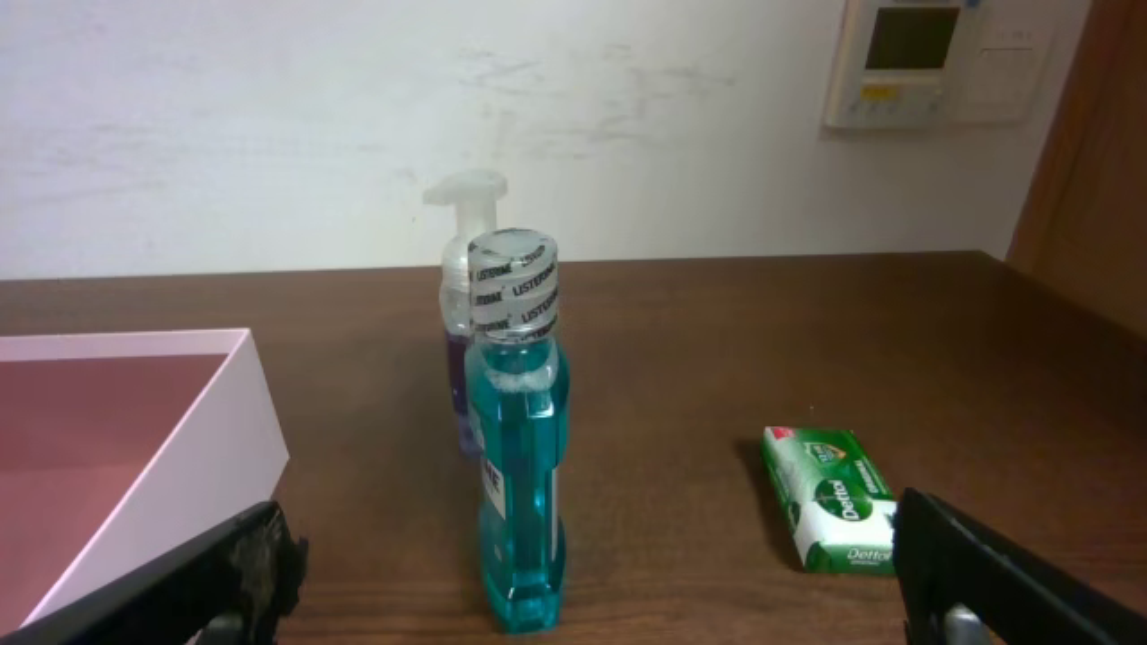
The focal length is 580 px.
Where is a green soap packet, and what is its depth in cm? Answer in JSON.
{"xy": [837, 502], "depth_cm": 28.9}
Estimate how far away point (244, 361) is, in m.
0.31
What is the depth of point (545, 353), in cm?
21.0
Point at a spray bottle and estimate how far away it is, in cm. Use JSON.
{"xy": [472, 189], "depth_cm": 58.2}
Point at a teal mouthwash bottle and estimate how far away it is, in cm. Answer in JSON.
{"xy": [515, 359], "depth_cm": 20.4}
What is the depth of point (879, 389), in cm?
43.3
